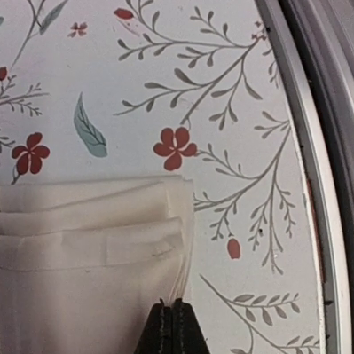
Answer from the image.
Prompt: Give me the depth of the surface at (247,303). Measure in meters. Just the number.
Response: 0.116

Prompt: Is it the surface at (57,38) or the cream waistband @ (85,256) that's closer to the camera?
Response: cream waistband @ (85,256)

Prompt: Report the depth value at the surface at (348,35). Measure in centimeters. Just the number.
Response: 15.9

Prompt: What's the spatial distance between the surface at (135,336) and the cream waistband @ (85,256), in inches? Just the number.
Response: 1.4

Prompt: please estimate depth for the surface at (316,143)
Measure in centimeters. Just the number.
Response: 15.0

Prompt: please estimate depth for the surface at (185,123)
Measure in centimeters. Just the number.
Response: 13.1

